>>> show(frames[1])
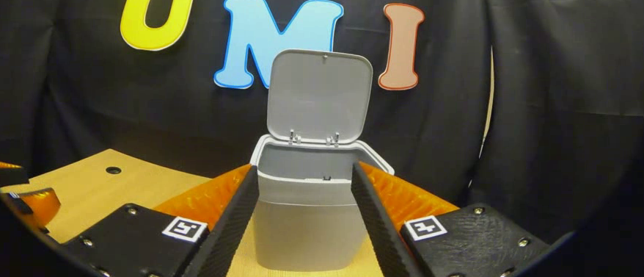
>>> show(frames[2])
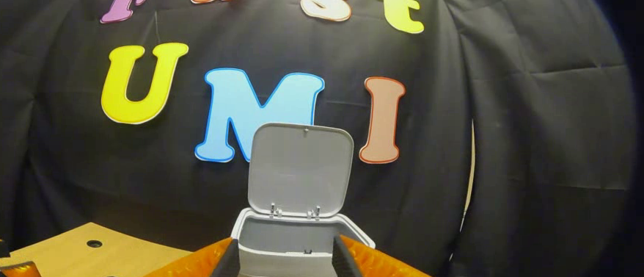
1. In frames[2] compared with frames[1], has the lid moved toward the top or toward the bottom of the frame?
toward the bottom
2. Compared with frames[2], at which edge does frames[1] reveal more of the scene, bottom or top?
bottom
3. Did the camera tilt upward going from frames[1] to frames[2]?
yes
